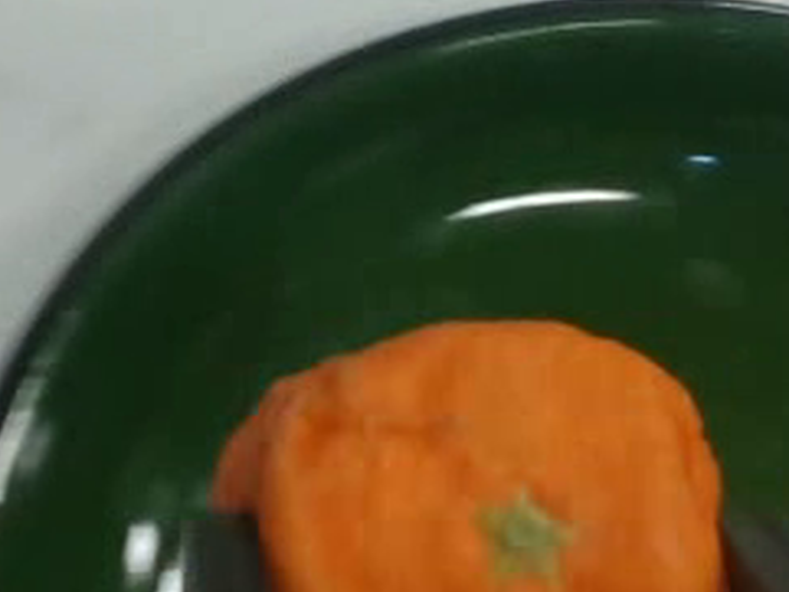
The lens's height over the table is 31.2 centimeters.
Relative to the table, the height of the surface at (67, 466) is 2.4 centimeters.
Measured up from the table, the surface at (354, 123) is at 2.7 centimeters.
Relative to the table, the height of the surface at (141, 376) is 2.0 centimeters.
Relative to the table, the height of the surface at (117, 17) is 0.0 centimeters.
